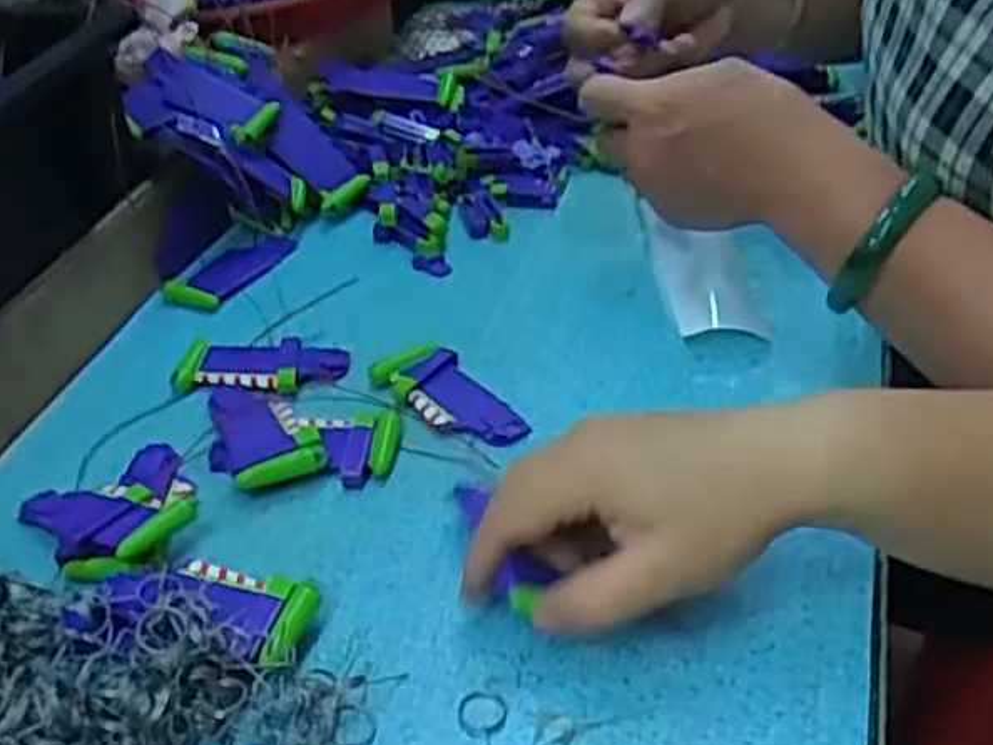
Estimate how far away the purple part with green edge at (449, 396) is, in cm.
51.6
